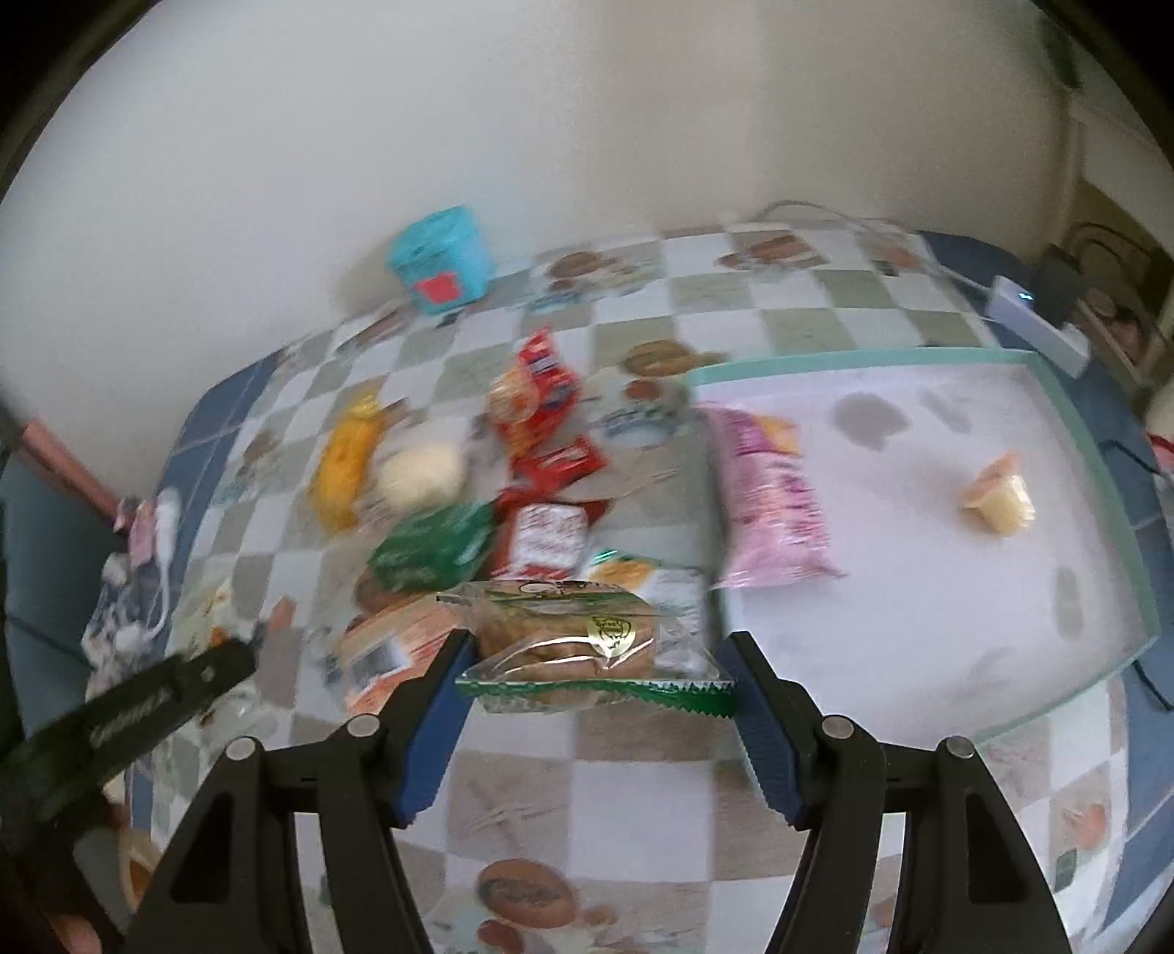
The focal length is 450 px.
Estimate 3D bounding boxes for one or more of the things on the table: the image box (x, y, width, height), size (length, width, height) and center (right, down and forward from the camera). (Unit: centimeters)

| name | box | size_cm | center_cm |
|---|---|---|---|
| green snack package | [368, 503, 127, 88] | [7.2, 4.5, 4.3] | [-8.2, 4.4, 24.0] |
| red candy wrapper | [485, 488, 125, 92] | [5.4, 4.8, 3.2] | [-1.8, 3.5, 23.4] |
| red candy wrapper | [487, 327, 92, 135] | [6.0, 5.6, 4.4] | [-3.4, -4.6, 28.7] |

